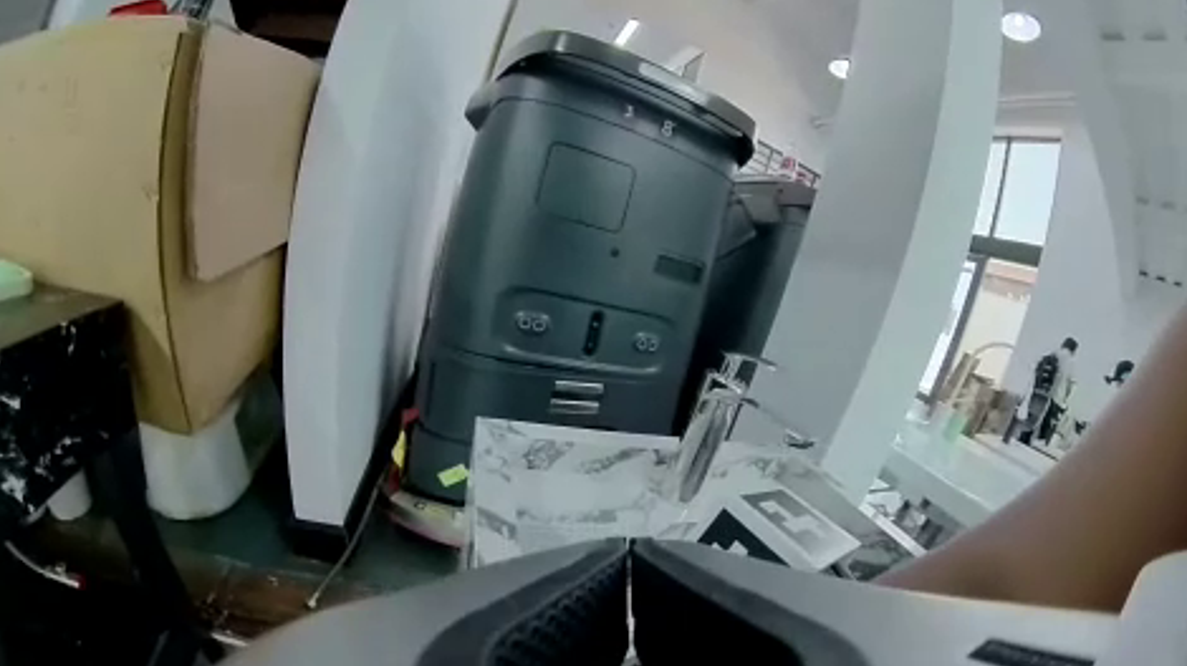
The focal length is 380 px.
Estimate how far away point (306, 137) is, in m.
0.392
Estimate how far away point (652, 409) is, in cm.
82.2
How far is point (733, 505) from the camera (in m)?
0.187
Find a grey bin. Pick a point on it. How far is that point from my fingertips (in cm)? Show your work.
Where the fingertips would meet: at (651, 527), depth ≈ 11.0 cm
Grey bin: at (589, 245), depth ≈ 65.1 cm
Forward = object depth − fingertip depth = 65.1 − 11.0 = 54.1 cm
Right of the fingertips ≈ -7.0 cm
Down from the fingertips ≈ -23.9 cm
Straight-line distance = √(forward² + right² + down²) = √(54.1² + (-7.0)² + (-23.9)²) = 59.6 cm
